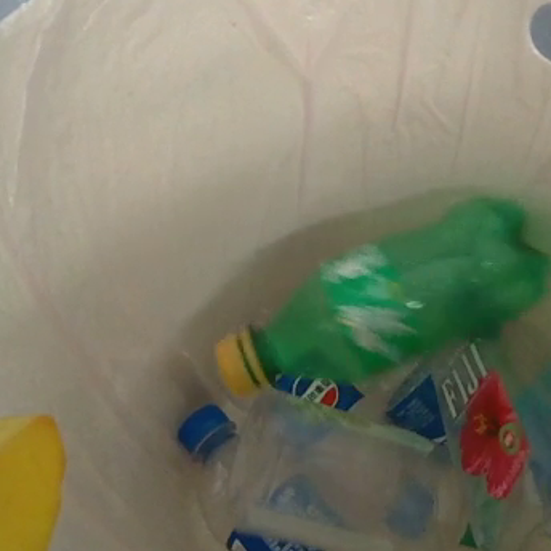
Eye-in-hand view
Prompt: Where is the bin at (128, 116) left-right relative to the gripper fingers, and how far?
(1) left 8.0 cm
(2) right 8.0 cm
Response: 1

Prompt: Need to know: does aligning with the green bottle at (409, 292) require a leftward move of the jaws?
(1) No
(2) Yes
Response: 1

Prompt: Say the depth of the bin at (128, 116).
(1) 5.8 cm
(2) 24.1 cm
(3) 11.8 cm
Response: 2

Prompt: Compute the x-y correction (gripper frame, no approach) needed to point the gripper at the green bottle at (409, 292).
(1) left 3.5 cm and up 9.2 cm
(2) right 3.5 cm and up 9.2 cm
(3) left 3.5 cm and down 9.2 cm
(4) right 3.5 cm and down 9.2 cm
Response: 4

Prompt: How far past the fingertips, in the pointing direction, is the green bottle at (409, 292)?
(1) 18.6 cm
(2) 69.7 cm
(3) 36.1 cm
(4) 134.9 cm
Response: 1

